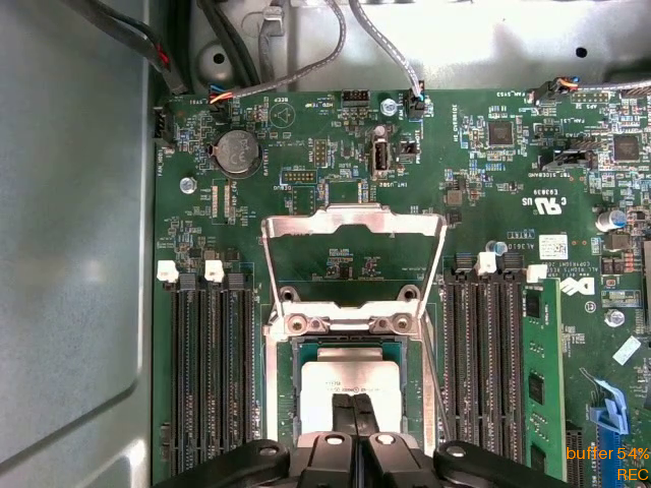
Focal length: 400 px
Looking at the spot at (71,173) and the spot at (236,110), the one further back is the spot at (236,110).
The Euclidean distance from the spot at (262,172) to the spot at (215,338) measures 8 cm.
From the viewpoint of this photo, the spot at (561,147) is 19 cm away.
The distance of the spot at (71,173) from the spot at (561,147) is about 20 cm.
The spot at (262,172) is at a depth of 19 cm.
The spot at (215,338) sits 18 cm from the camera.
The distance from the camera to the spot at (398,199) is 19 cm.
